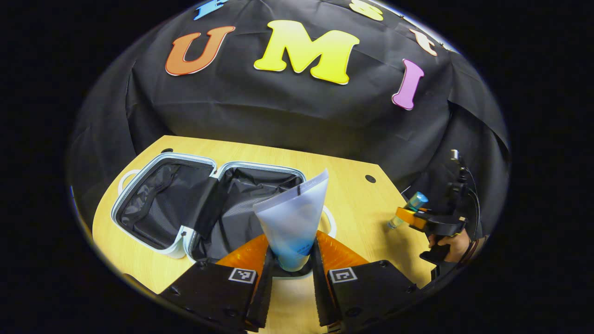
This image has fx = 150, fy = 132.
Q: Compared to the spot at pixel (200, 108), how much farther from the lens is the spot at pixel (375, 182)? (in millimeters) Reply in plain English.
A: The depth of the spot at pixel (375, 182) minus the depth of the spot at pixel (200, 108) comes out to 106mm.
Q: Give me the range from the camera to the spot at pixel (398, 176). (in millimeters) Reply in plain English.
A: The distance between the lens and the spot at pixel (398, 176) is 717mm.
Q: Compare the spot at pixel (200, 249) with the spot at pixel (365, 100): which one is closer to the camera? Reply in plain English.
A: Of the two, the spot at pixel (200, 249) and the spot at pixel (365, 100), the one nearest the camera is the spot at pixel (200, 249).
